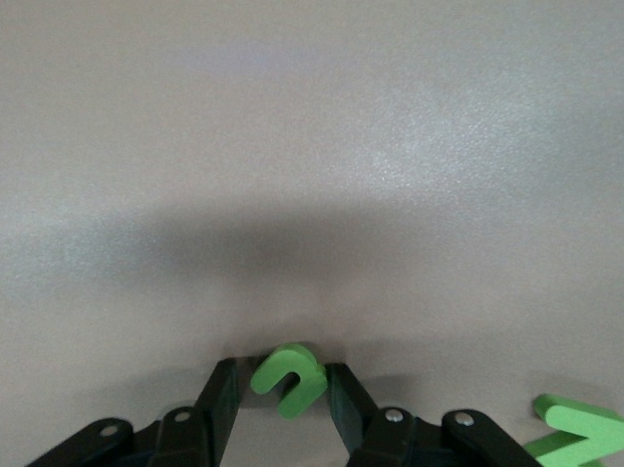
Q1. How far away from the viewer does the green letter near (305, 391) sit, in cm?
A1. 14.4

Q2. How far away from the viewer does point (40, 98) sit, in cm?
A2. 15.0

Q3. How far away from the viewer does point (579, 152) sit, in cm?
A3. 13.4

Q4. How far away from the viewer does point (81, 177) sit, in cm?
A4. 15.1

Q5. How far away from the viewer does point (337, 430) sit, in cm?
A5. 15.1

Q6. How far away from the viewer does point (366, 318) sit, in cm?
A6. 14.6

